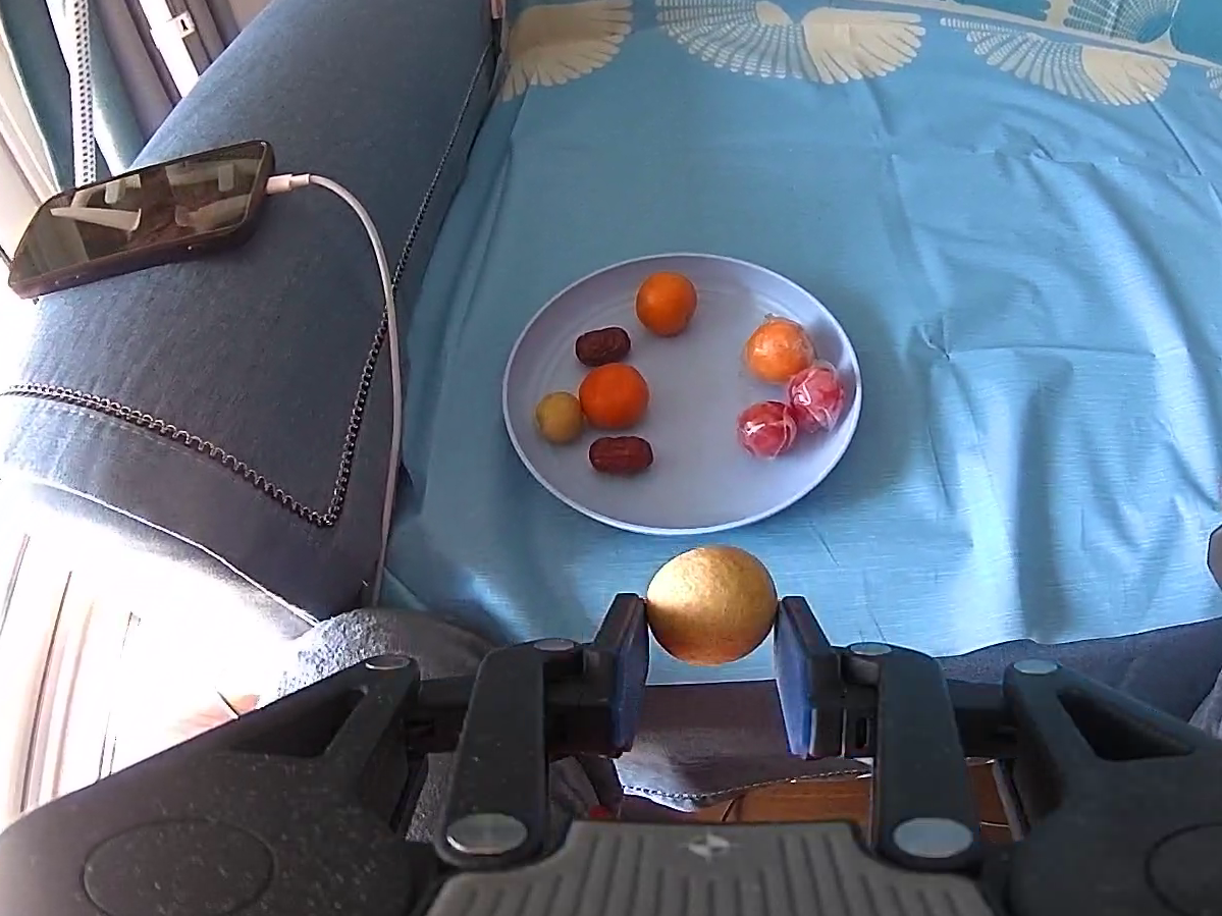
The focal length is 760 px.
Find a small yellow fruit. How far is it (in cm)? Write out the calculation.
Position in the image: (711, 602)
Opposite edges: (693, 550), (730, 662)
Apparent size = √((730 - 693)² + (662 - 550)²) = 118 px
Real size ≈ 2.4 cm
Distance from the camera = focal length · real size / apparent size = 760 · 2.4 / 118 = 15.5 cm
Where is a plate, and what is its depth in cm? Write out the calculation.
Position in the image: (699, 482)
Opposite edges: (502, 394), (860, 394)
Apparent size = 860 - 502 = 358 px
Real size ≈ 20.2 cm
Distance from the camera = focal length · real size / apparent size = 760 · 20.2 / 358 = 42.9 cm
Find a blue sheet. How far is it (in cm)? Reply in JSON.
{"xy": [1141, 275], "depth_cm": 50.2}
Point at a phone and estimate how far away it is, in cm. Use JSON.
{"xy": [202, 202], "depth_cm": 30.8}
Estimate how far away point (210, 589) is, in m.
0.290
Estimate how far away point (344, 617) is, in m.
0.325
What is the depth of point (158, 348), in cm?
27.2
